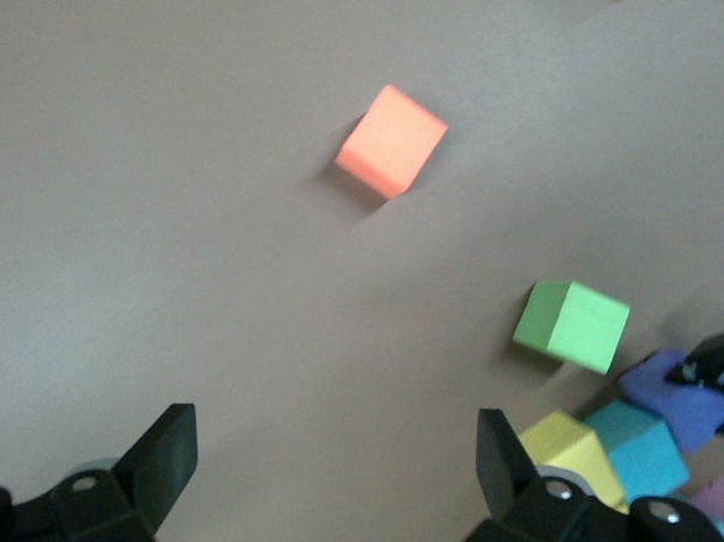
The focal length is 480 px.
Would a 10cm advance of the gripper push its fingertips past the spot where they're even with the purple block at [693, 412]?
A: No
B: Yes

A

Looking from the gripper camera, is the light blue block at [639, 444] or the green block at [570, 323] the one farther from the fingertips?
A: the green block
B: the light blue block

B

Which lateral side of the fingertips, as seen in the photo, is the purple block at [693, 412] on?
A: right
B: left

A

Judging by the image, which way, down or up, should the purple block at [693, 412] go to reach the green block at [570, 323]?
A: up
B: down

A

